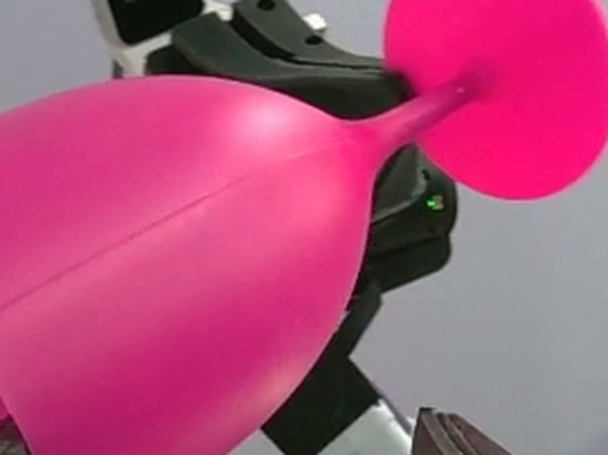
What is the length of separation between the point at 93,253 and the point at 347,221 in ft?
0.199

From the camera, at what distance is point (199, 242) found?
15.0cm

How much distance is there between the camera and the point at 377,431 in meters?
0.458

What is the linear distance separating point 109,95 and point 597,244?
0.764 metres

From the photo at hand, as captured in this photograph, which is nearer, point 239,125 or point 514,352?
point 239,125

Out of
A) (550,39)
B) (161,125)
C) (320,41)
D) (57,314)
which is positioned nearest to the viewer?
(57,314)

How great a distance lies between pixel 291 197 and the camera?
0.168 meters

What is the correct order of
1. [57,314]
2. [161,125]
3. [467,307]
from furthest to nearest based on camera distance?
[467,307], [161,125], [57,314]

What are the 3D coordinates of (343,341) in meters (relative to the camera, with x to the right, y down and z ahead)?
(0.019, 0.056, 0.427)

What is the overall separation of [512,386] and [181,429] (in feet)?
2.508

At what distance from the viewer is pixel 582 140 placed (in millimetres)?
227

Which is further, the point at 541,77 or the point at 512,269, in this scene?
the point at 512,269

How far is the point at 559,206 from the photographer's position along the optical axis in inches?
33.46

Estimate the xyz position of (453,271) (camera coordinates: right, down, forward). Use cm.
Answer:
(14.1, 4.3, 84.0)

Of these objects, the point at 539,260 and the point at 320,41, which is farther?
the point at 539,260

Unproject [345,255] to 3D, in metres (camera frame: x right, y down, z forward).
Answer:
(0.008, 0.006, 0.181)

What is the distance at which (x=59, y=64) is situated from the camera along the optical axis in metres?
0.771

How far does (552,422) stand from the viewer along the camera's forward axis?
88.1 centimetres

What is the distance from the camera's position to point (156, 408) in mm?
142

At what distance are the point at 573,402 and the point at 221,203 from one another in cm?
80.1

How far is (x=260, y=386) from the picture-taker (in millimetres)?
164

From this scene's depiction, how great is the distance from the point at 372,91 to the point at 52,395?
0.167m

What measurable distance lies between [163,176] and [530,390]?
780 mm
